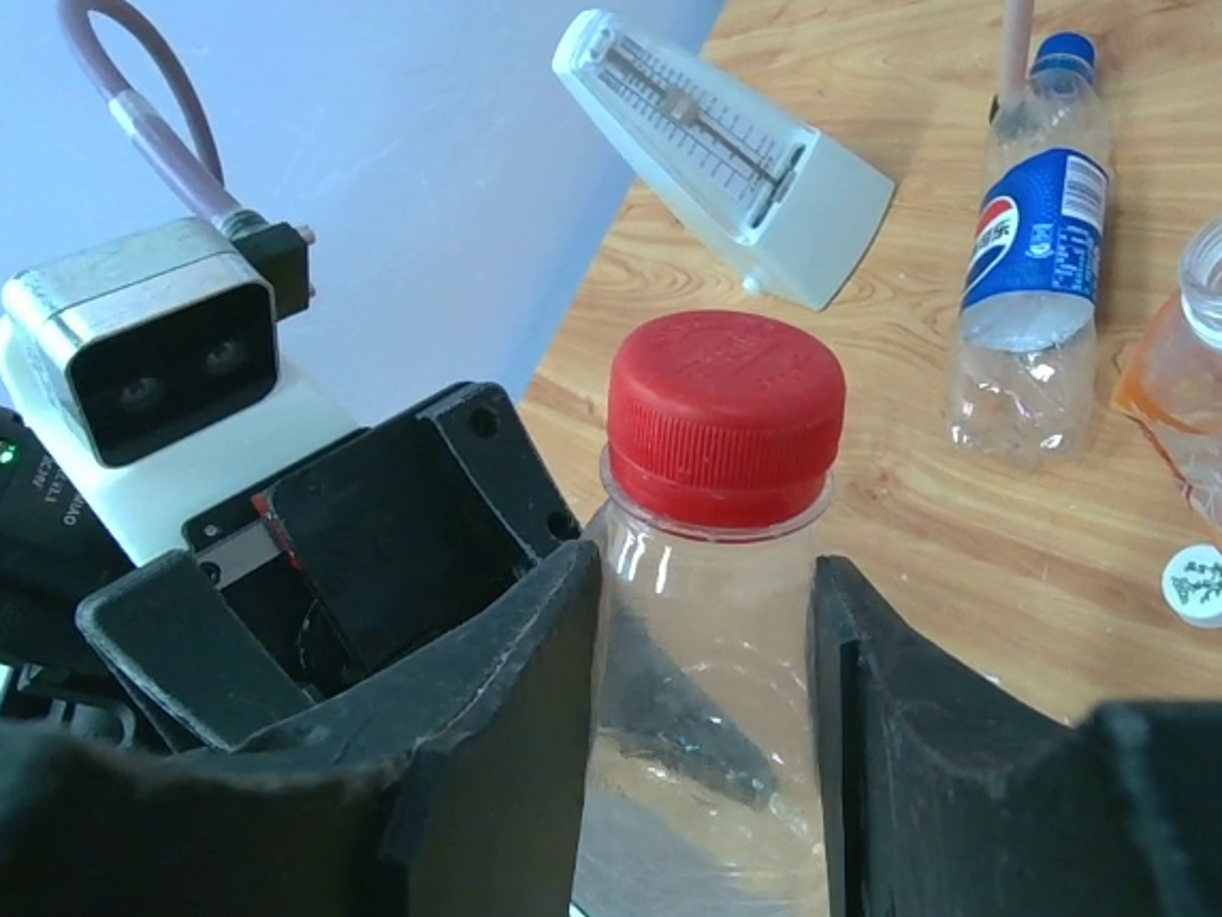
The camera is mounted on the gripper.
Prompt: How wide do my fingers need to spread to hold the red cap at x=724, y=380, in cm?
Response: Best guess: 3.0 centimetres.

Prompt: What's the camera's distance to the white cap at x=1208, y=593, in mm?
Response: That's 336 millimetres.

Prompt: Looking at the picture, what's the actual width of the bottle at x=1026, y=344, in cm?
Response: Around 5.6 centimetres across.

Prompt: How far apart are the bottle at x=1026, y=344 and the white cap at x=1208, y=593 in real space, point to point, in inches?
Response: That's roughly 4.9 inches.

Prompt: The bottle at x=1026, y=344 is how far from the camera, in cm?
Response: I'd estimate 39.4 centimetres.

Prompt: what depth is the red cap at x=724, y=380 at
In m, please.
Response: Roughly 0.115 metres.

